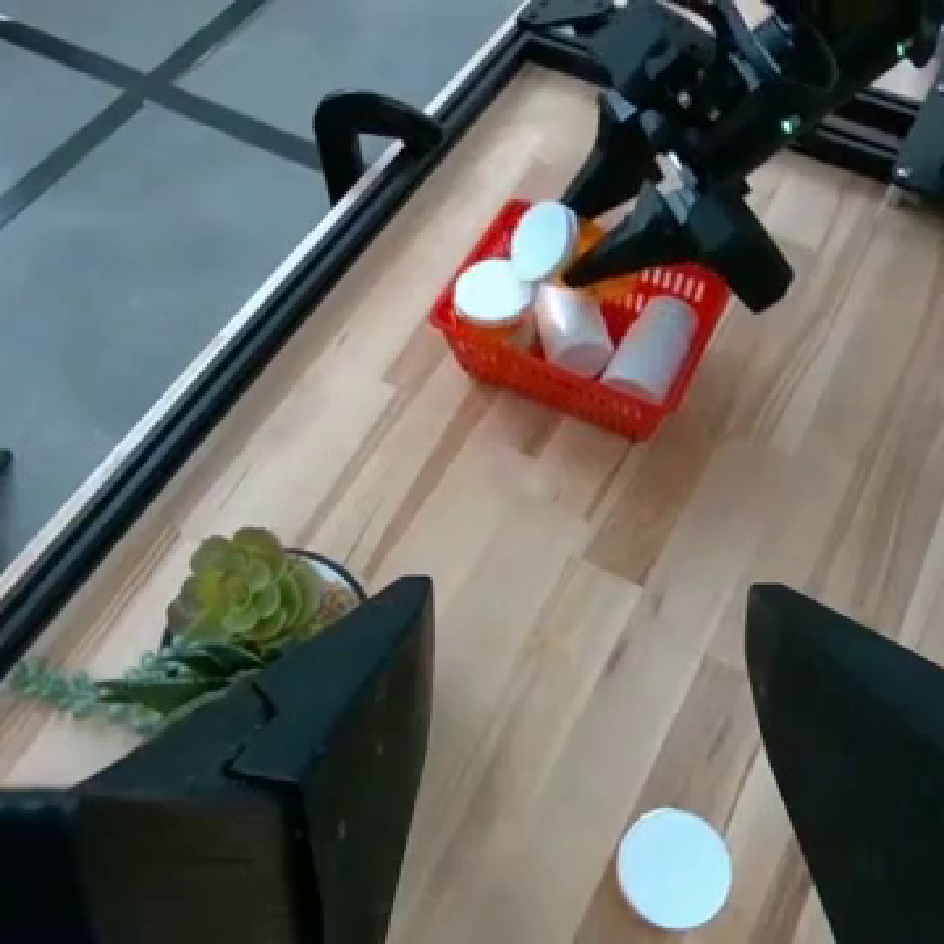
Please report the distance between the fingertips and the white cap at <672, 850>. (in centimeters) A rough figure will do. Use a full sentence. The Euclidean distance from the gripper fingertips to the white cap at <672, 850> is 27 cm.
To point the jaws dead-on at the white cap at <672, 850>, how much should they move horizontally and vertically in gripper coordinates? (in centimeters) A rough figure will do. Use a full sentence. Aligning the claw with the white cap at <672, 850> in the tool frame takes 5 cm right and 20 cm down.
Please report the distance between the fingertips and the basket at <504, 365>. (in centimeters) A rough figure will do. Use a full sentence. The Euclidean distance from the gripper fingertips to the basket at <504, 365> is 40 cm.
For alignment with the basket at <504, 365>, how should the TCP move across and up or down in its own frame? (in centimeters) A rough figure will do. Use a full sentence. The sideways and vertical offset from the gripper's axis to the basket at <504, 365> is 2 cm left and 5 cm down.
